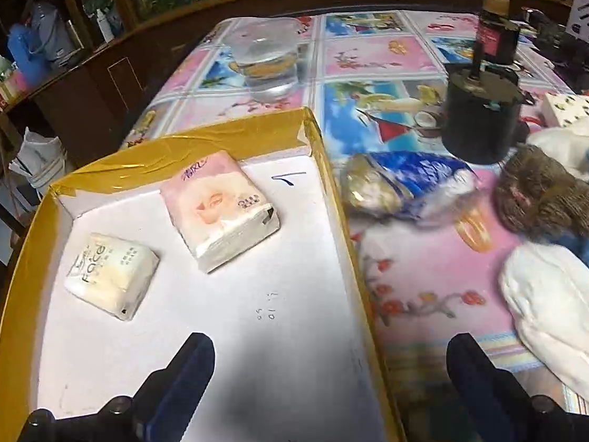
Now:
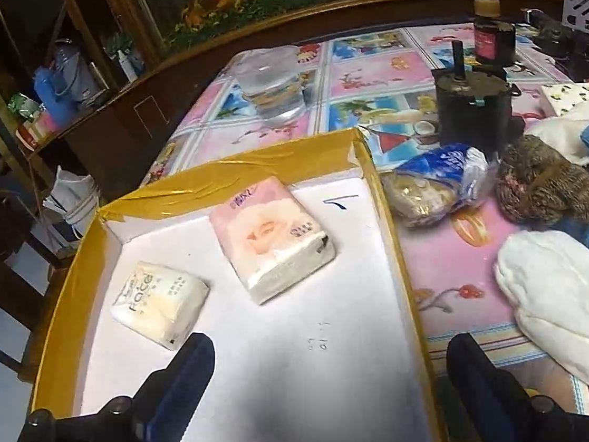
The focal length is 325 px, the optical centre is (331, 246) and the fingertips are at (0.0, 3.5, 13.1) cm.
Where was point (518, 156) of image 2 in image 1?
[523, 167]
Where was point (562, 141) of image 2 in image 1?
[565, 154]
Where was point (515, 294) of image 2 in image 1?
[520, 305]
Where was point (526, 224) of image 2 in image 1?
[527, 235]
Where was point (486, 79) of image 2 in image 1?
[499, 82]
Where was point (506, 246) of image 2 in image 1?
[513, 258]
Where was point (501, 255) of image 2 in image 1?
[509, 266]
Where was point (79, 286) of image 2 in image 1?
[32, 261]
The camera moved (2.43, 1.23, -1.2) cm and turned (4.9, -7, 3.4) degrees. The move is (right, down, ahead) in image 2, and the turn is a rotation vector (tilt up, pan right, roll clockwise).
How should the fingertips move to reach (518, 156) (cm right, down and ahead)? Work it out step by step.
In image 1: (523, 167)
Lens distortion: too large to triangulate
Depth by eye ≈ 15.7 cm
Right of the camera ≈ 10.6 cm
Down from the camera ≈ -5.1 cm
From the fingertips = (right, down, depth) − fingertips = (10.6, -5.1, 15.7) − (0.0, 3.5, 13.1) = (10.6, -8.6, 2.6) cm
Between the fingers? no
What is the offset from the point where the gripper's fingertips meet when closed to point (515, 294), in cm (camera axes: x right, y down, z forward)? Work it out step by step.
In image 1: (520, 305)
Lens distortion: too large to triangulate
Depth by eye ≈ 14.0 cm
Right of the camera ≈ 9.1 cm
Down from the camera ≈ 2.3 cm
From the fingertips = (right, down, depth) − fingertips = (9.1, 2.3, 14.0) − (0.0, 3.5, 13.1) = (9.1, -1.2, 0.9) cm
Between the fingers? no
